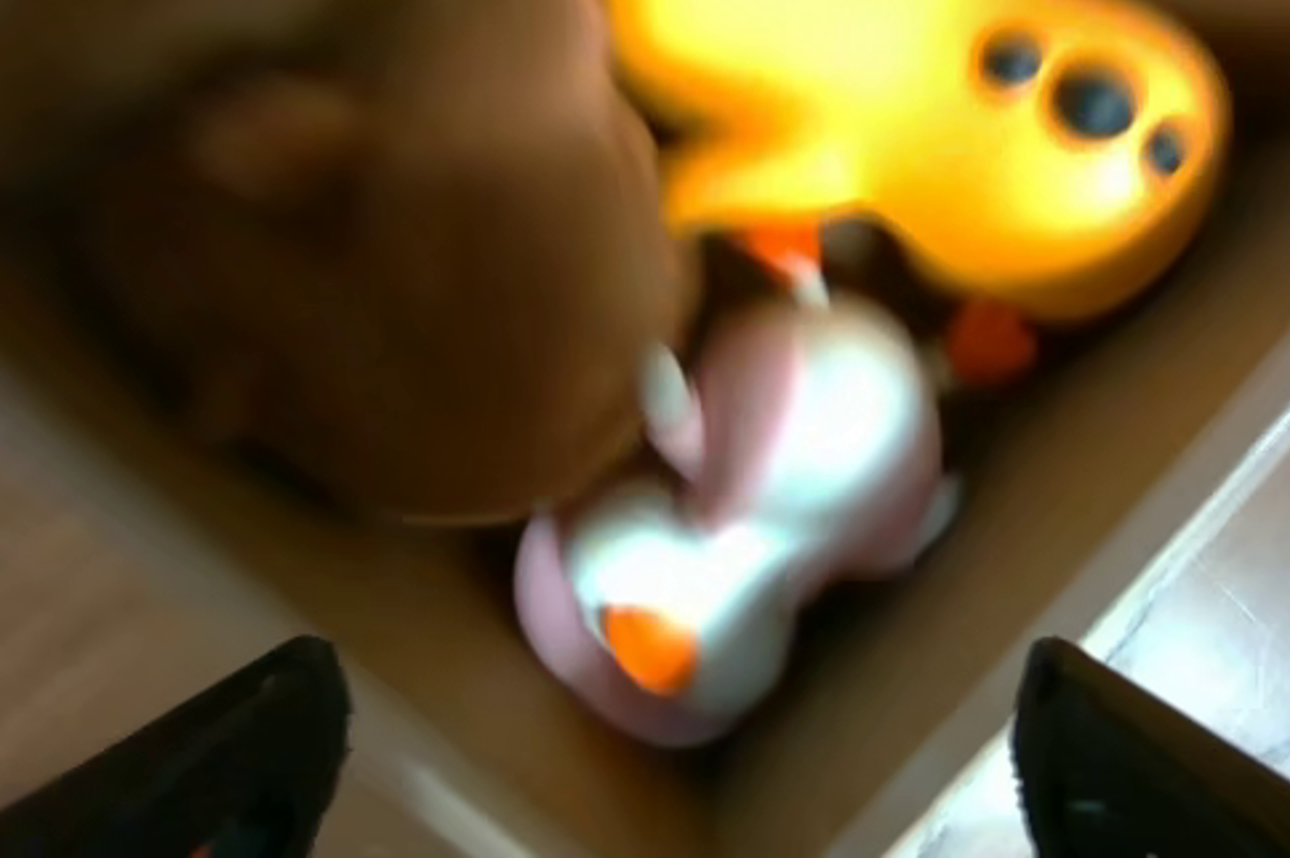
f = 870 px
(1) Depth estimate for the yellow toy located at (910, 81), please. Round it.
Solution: Roughly 15 cm.
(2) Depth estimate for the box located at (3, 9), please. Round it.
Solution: Roughly 13 cm.
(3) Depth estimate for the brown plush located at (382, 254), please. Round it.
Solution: Roughly 14 cm.
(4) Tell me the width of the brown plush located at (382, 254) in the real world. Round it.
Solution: Roughly 9 cm.
